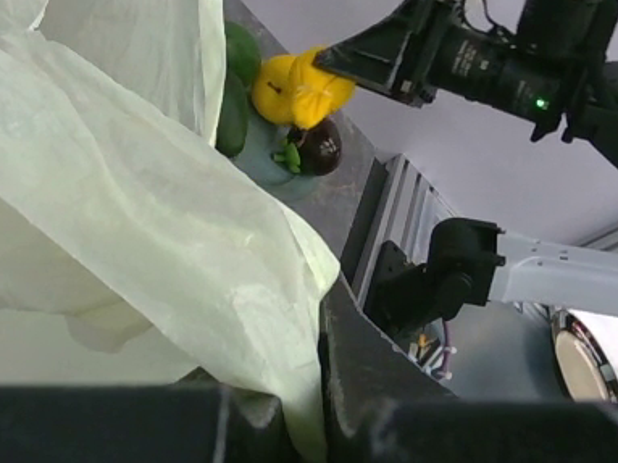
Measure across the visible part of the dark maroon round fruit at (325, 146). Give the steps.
True size ~ 4.9 cm
Endpoints: (299, 154), (340, 142)
Size in the image = sqrt((340 - 299)**2 + (154 - 142)**2) = 43 px
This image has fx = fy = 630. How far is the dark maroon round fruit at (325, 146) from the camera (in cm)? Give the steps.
Distance = focal length * true size / size in the image = 630 * 4.9 / 43 = 71.8 cm
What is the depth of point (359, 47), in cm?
55.2
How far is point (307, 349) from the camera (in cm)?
9.4
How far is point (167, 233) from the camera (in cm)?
9.1
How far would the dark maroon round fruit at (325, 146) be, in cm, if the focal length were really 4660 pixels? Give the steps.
Distance = focal length * true size / size in the image = 4660 * 4.9 / 43 = 531.0 cm
